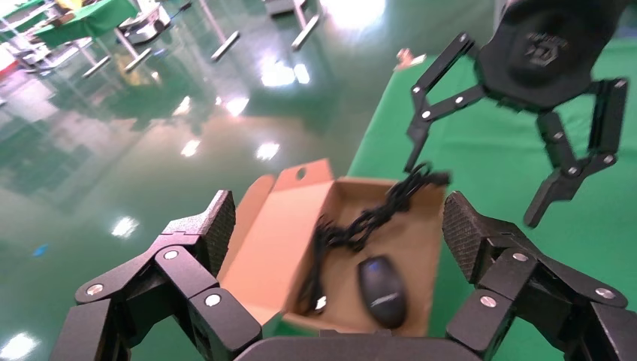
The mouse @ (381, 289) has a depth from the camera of 14.8 inches.
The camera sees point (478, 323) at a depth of 3.1 inches.
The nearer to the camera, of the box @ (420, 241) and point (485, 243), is point (485, 243).
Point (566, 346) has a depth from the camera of 3.9 inches.
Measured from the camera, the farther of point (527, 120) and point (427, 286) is point (527, 120).
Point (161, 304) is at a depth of 4.1 inches.
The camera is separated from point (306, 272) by 18.4 inches.
